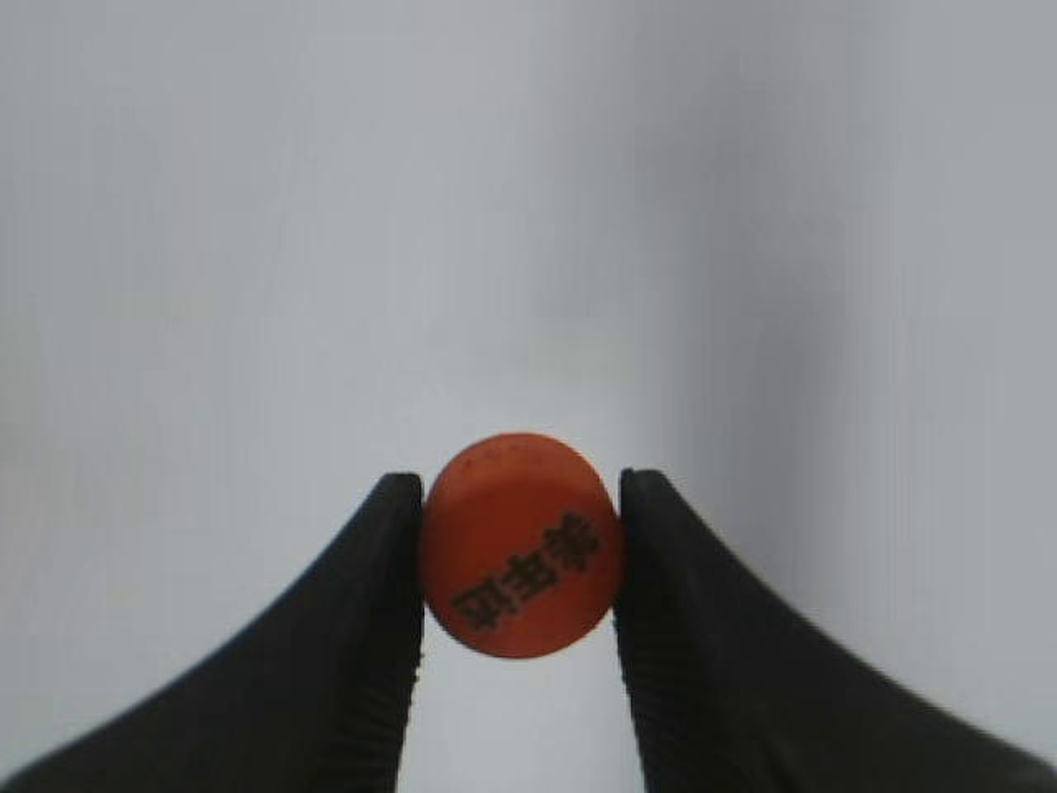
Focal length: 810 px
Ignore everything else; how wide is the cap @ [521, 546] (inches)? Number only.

1.1

